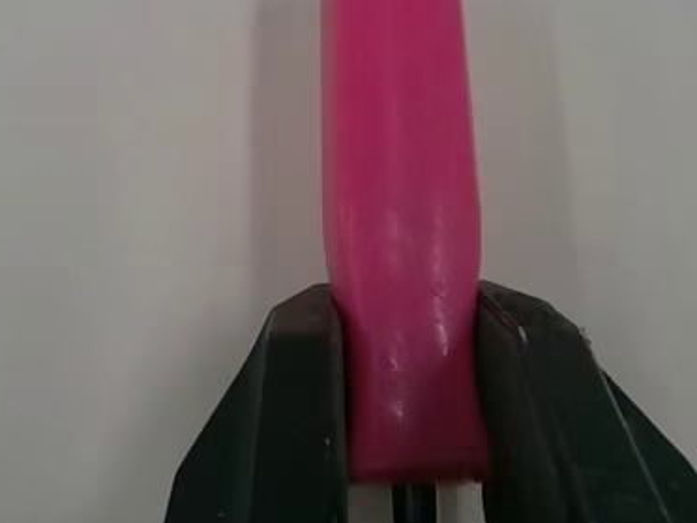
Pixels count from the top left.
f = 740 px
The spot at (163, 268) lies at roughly 108 mm from the camera.
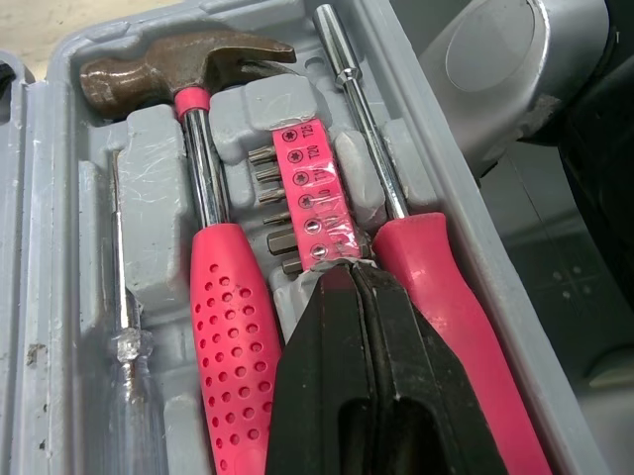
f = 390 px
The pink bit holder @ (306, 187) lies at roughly 101 mm from the camera.
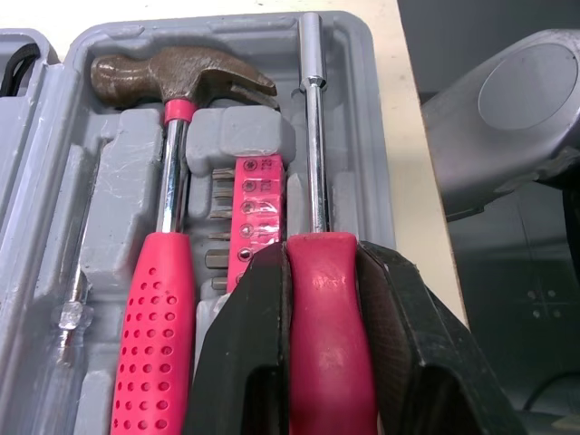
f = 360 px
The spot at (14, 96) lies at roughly 143 mm from the camera.
